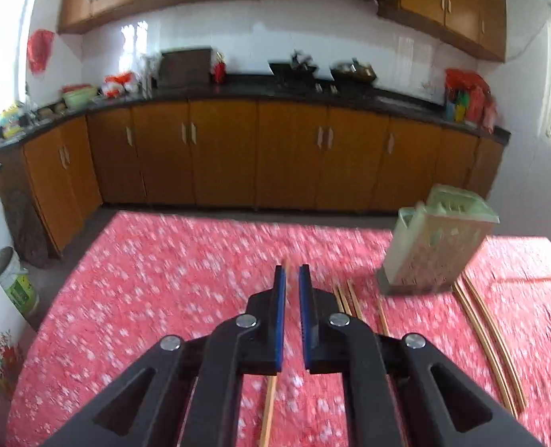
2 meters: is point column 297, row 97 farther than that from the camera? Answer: Nope
